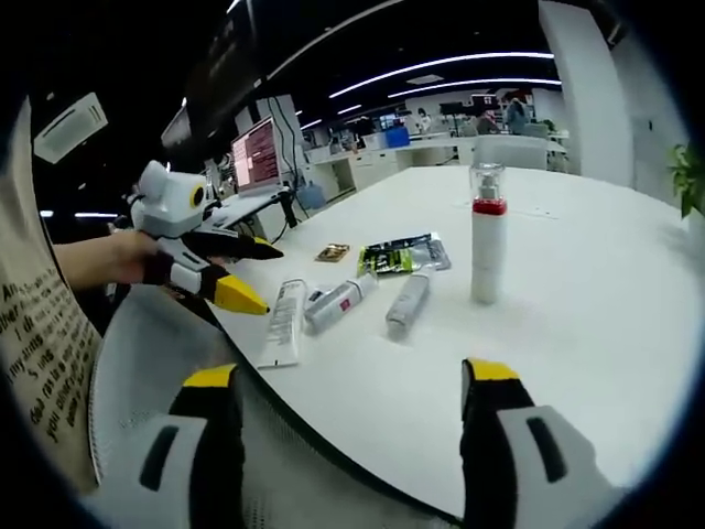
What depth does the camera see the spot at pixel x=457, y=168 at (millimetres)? 963 millimetres.
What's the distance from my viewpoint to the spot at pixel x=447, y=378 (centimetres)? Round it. 19 centimetres.
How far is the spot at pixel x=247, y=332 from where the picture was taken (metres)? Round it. 0.33 metres.
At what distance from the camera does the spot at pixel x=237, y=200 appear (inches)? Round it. 31 inches.
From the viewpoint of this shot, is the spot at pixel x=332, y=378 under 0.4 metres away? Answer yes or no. Yes.
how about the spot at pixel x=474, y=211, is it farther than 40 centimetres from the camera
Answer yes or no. No.
